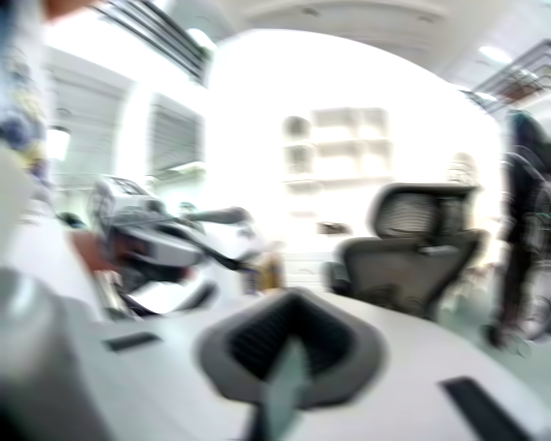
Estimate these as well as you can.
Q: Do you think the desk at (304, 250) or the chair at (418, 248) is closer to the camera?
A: The chair
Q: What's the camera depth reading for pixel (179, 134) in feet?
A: 8.7 feet
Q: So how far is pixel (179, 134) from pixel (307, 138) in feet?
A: 9.2 feet
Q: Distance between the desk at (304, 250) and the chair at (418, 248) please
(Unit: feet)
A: 2.5 feet
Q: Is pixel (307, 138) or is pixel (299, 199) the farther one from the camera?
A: Pixel (299, 199)
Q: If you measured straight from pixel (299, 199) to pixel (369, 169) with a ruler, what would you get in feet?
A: 2.4 feet
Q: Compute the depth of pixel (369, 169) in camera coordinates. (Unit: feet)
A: 4.1 feet
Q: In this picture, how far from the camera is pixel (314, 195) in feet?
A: 4.5 feet
